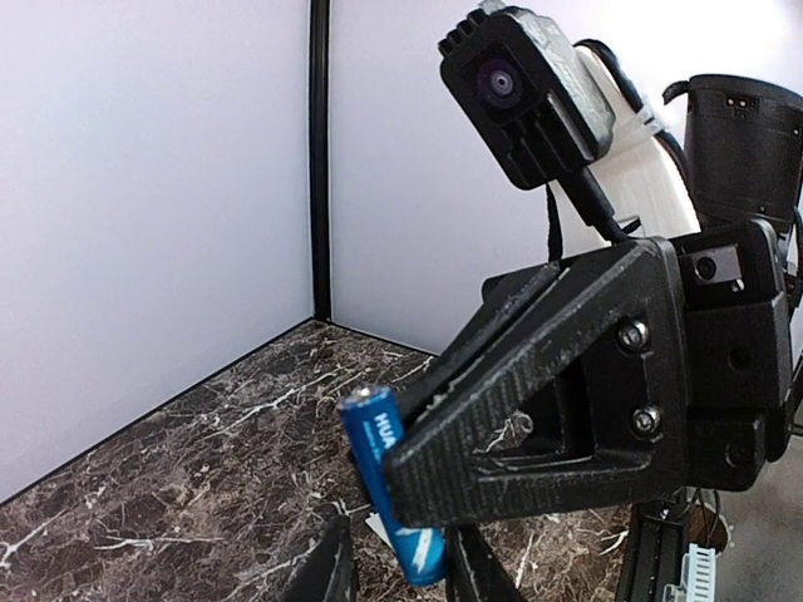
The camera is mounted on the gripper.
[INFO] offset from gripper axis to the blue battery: Left by 6 mm and up by 35 mm.
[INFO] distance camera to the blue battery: 78 mm.
